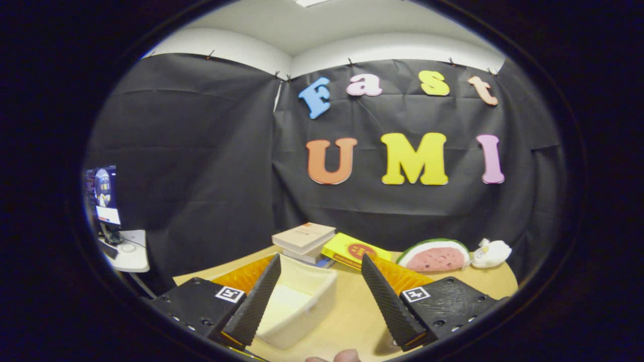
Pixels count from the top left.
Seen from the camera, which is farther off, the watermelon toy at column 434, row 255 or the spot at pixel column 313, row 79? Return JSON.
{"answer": "spot at pixel column 313, row 79"}
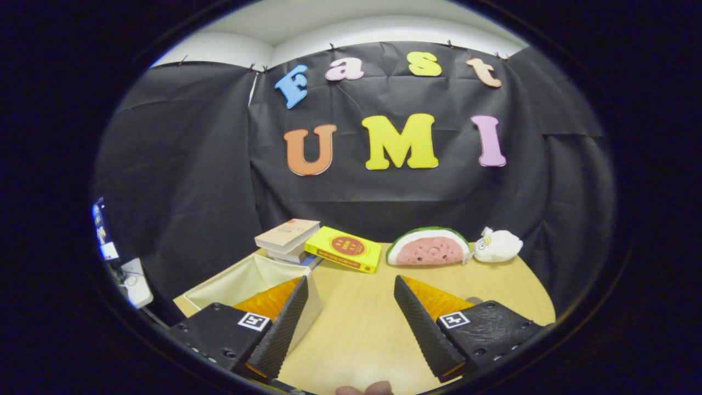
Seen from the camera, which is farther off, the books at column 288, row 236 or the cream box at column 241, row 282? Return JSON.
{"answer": "books"}
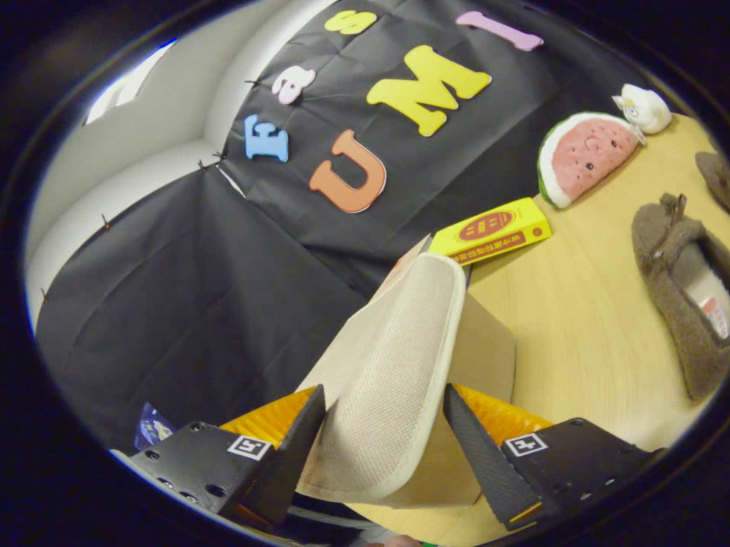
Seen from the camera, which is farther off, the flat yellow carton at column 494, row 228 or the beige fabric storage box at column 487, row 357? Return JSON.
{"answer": "flat yellow carton"}
